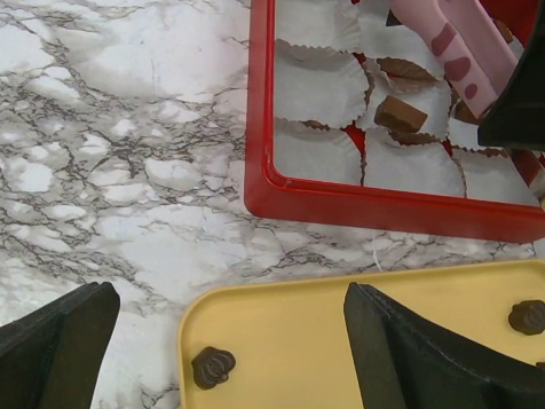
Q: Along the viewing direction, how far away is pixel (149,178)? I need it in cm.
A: 30.8 cm
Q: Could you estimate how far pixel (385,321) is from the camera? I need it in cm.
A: 11.0 cm
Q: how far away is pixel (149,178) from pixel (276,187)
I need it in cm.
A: 9.6 cm
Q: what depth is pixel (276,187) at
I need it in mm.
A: 269 mm
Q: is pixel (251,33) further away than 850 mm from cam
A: no
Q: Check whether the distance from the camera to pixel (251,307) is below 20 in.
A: yes
